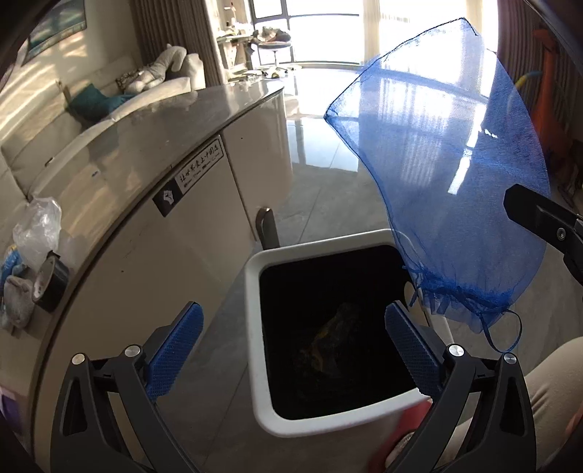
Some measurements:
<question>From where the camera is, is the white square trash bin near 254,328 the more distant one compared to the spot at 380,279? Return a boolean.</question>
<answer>False</answer>
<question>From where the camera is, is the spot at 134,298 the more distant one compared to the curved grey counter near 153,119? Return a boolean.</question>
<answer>False</answer>
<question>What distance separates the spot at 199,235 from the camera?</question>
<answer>About 26.9 cm from the camera.</answer>
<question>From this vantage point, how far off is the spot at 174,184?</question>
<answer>I'd say 20.7 cm.</answer>
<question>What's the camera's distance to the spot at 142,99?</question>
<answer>I'd say 102.8 cm.</answer>
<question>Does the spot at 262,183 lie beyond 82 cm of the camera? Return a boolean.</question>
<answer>False</answer>
